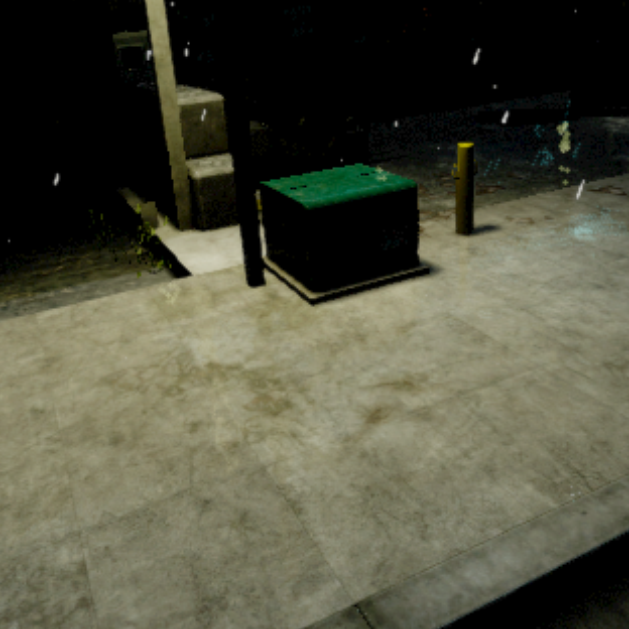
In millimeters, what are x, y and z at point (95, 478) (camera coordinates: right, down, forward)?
(-1532, 1127, 4585)

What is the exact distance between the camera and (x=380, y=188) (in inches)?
272

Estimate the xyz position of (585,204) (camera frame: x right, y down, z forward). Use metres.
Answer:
(3.89, -1.61, 9.31)

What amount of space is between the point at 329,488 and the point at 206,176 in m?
6.58

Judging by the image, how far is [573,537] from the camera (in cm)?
386

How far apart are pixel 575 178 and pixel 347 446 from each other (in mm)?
8341

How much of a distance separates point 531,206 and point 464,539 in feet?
21.7

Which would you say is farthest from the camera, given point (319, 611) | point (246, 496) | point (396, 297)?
point (396, 297)

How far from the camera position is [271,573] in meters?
3.78

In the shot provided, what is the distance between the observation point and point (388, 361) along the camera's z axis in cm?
575

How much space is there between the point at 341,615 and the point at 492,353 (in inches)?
116

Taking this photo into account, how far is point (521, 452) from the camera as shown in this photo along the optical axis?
4.57 meters

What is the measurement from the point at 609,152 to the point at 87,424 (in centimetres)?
1138

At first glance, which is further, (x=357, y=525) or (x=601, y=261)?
(x=601, y=261)

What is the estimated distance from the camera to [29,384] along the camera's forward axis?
5.79 metres

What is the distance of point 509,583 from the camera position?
3.60m

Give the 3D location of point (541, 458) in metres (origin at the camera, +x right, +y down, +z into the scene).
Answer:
(1.51, 0.94, 4.50)

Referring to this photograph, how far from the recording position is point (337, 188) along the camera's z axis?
695 cm

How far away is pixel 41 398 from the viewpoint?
18.3ft

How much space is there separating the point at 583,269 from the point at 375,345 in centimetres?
284

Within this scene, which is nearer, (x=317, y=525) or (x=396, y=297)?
(x=317, y=525)

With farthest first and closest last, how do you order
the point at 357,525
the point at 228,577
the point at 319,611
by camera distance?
1. the point at 357,525
2. the point at 228,577
3. the point at 319,611

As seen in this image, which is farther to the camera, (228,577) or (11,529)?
(11,529)
